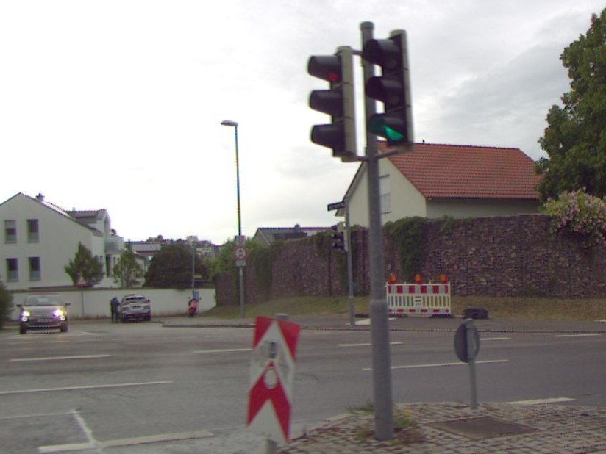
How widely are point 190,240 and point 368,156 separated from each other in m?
45.5

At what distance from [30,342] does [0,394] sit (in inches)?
247

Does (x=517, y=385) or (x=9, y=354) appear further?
(x=9, y=354)

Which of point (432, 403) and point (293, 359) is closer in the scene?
point (293, 359)

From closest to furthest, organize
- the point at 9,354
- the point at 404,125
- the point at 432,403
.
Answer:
the point at 404,125, the point at 432,403, the point at 9,354

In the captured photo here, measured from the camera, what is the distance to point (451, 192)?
129ft

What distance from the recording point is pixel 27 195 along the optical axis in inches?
2431

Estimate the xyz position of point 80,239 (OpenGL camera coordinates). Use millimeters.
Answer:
(-17940, -1049, -61689)

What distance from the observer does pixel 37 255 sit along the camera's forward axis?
6146 centimetres

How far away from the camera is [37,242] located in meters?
61.5

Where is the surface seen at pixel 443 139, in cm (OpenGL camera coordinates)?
(900, 533, -4581)

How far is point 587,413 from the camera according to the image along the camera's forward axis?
266 inches

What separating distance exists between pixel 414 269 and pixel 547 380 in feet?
55.6

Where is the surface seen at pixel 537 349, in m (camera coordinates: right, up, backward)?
(4.55, -2.27, -13.50)

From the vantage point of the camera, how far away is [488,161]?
44.3 meters

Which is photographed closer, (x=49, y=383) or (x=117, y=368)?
(x=49, y=383)

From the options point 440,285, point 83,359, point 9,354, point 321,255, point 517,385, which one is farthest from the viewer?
point 321,255

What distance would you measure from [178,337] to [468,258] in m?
13.1

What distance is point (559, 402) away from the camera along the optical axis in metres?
7.54

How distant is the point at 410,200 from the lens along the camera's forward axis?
132 ft

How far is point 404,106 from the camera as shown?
5.41 meters

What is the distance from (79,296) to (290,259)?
2377 centimetres

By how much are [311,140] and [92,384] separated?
526 cm
